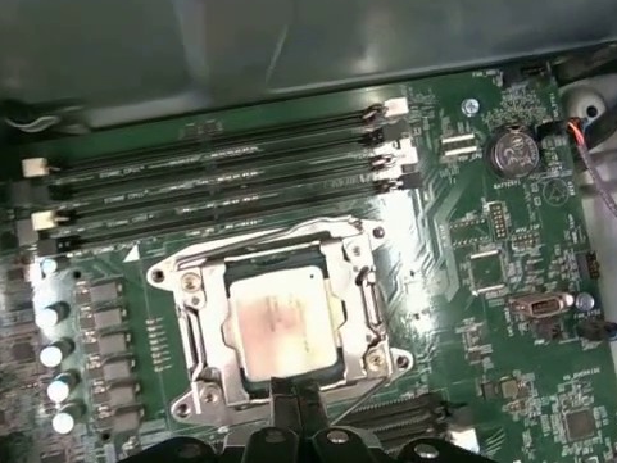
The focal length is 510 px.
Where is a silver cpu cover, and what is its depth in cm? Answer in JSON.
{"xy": [307, 317], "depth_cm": 20.6}
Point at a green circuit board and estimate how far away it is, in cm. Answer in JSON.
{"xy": [480, 239], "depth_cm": 22.2}
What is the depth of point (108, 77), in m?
0.17
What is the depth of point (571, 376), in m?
0.22
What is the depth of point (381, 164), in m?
0.21
